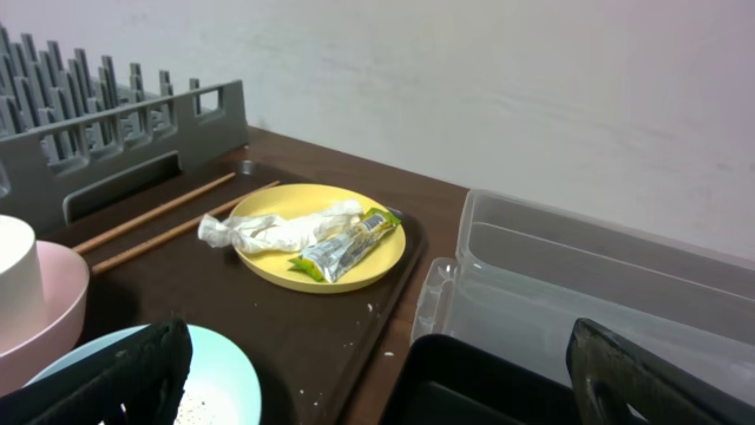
fingertips → the cup located at (21, 294) - 9.0 inches.
fingertips → the round yellow plate located at (291, 201) - 15.1 inches.
fingertips → the yellow-green snack wrapper located at (328, 259) - 10.7 inches.
